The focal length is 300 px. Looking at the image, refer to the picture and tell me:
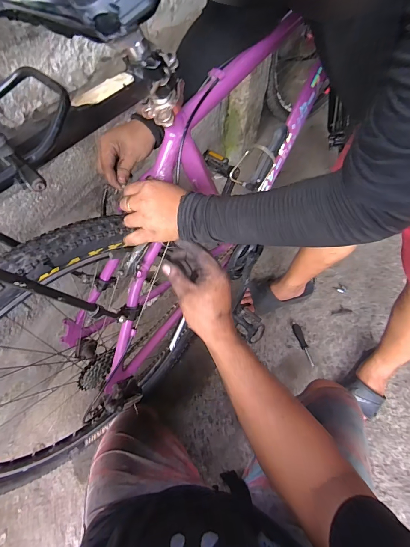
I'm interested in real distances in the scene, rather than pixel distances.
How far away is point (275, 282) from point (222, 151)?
0.691 metres

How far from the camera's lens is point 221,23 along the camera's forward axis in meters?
0.446

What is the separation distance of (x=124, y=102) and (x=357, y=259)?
1.067 metres

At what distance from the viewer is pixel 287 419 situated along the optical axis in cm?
39.2

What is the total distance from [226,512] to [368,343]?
2.525ft

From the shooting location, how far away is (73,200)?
693 millimetres

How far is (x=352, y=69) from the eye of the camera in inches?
12.49

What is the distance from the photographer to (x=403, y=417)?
876 millimetres

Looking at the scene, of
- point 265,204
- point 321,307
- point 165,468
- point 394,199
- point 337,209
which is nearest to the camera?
point 394,199

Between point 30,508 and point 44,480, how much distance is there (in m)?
0.062

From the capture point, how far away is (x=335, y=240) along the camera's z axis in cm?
33.1

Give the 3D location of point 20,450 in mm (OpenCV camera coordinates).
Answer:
(-513, 492, 847)

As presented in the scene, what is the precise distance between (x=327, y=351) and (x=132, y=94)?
902mm

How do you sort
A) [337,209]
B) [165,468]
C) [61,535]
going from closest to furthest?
1. [337,209]
2. [165,468]
3. [61,535]

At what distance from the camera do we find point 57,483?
2.638 feet

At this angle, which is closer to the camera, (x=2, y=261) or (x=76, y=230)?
(x=2, y=261)

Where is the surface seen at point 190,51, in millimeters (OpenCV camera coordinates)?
(-22, -344, 470)

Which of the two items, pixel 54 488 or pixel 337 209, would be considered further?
pixel 54 488

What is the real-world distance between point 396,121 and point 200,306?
28.7 cm

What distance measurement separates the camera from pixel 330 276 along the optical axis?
3.715 ft

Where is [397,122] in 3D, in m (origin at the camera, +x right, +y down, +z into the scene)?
(0.150, -0.117, 0.236)

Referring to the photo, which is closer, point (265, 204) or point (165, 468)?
point (265, 204)

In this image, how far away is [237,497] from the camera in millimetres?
499
